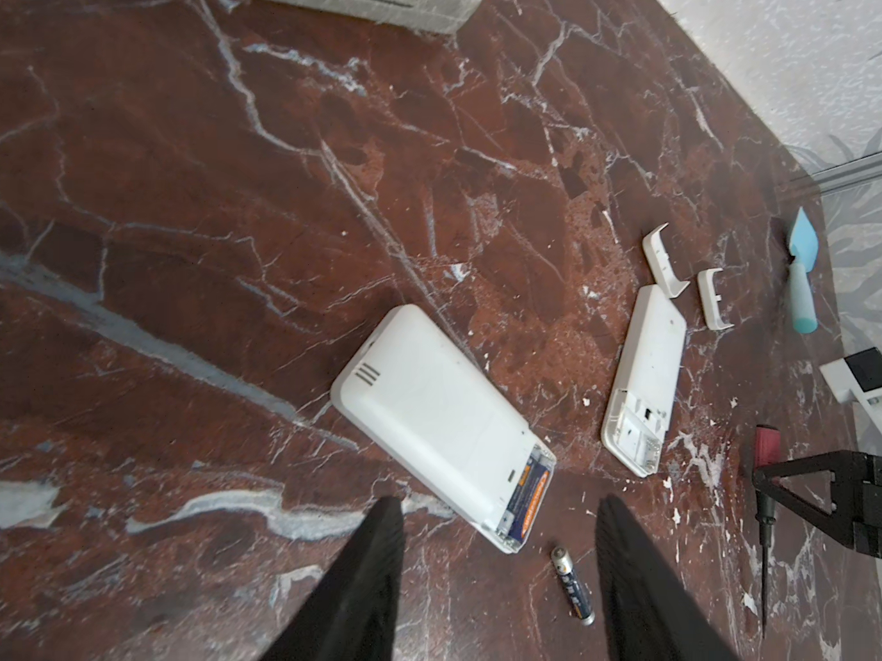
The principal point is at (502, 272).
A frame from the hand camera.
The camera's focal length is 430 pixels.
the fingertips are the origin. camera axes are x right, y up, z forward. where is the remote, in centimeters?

(-3.1, -1.1, 10.6)

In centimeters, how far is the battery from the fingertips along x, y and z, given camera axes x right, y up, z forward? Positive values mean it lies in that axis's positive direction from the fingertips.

(1.5, -5.8, 13.7)

